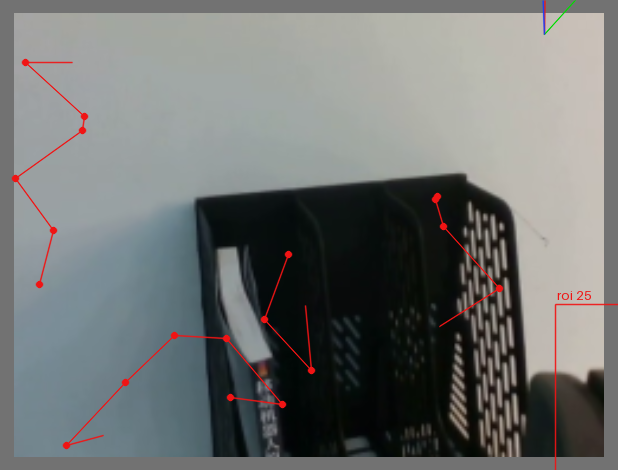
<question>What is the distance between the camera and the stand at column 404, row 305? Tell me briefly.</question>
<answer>It's about 595 millimeters away.</answer>
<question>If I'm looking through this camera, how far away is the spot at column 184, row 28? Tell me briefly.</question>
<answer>553 millimeters from the camera.</answer>
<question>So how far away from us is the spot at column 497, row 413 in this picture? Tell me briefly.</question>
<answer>Roughly 609 millimeters from the viewpoint.</answer>
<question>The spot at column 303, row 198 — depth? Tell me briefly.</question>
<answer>Looks like 596 millimeters.</answer>
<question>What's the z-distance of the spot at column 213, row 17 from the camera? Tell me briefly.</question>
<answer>It's roughly 556 millimeters from the lens.</answer>
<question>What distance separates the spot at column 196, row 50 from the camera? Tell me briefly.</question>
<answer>Its depth is about 561 millimeters.</answer>
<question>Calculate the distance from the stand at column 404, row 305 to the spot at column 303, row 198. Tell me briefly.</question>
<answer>The distance is about 129 millimeters.</answer>
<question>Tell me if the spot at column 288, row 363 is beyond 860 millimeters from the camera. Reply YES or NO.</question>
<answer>NO</answer>
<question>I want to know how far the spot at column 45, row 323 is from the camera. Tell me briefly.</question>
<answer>Close to 604 millimeters.</answer>
